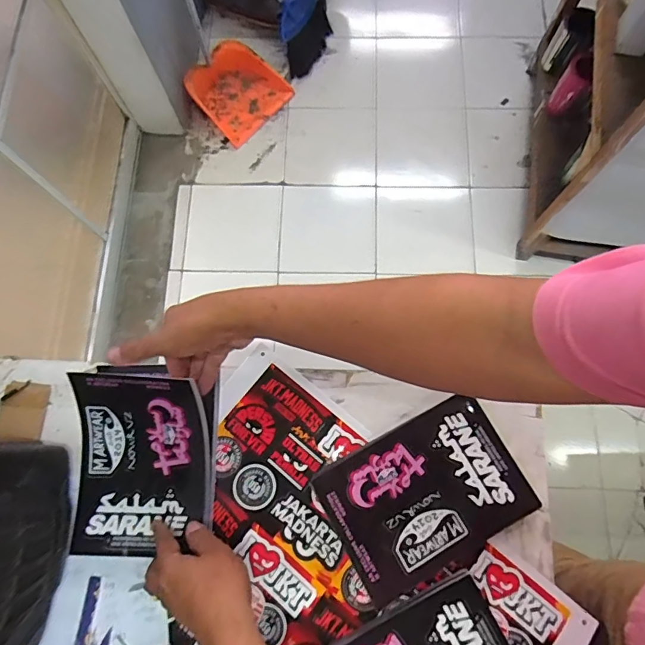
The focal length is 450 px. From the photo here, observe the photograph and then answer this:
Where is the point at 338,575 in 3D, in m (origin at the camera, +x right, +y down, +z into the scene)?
(0.018, 0.281, 0.498)

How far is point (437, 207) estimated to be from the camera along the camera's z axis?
4.871 ft

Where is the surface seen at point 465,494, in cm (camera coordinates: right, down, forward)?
(16.0, 19.1, 50.0)

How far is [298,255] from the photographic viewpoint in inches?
57.05

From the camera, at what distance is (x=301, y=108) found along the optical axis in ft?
5.024

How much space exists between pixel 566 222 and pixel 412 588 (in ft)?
3.209

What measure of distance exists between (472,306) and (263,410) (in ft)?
1.058

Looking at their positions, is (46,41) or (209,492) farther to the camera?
(46,41)

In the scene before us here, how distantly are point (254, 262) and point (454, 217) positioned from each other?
2.212ft

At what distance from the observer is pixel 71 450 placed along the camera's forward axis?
537 millimetres

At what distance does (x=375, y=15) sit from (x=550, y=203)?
1.470 m

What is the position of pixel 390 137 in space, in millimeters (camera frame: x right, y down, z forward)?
(236, -639, 1551)

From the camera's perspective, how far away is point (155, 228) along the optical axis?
146.2cm

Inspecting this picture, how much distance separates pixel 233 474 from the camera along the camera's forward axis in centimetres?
53.1

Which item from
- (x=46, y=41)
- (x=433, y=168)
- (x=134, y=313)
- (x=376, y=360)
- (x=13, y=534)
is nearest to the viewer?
(x=376, y=360)

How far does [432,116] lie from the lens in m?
1.534

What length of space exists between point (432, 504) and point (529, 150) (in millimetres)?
1352

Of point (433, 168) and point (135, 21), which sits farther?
point (433, 168)

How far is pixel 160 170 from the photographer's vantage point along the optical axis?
4.962 feet

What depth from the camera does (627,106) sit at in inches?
40.68

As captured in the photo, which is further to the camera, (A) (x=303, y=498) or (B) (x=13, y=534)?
(A) (x=303, y=498)

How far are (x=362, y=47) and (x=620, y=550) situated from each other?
1.799 meters

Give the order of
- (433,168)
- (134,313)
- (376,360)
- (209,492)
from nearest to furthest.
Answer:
(376,360)
(209,492)
(134,313)
(433,168)
